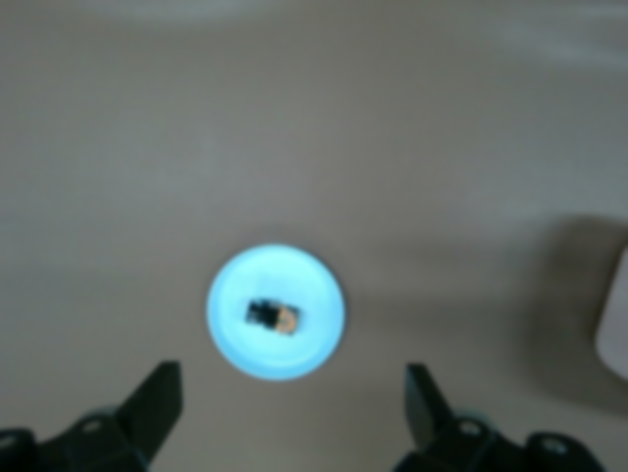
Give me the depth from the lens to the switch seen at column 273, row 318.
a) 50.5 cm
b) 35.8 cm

a)

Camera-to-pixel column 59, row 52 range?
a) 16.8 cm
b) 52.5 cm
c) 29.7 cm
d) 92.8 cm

b)

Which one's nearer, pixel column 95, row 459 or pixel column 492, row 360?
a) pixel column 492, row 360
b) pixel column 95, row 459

b)

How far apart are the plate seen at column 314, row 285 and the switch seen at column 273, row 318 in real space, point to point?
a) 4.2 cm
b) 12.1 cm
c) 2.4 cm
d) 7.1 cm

d)

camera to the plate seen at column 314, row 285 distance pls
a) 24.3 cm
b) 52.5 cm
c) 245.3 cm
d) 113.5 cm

b)

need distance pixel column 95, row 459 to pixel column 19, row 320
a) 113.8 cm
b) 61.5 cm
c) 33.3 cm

b)

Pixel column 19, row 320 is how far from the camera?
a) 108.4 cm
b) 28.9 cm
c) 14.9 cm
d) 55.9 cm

d)

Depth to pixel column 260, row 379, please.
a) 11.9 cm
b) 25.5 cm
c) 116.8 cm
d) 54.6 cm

d)

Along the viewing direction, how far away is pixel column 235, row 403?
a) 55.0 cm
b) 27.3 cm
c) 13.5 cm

a)

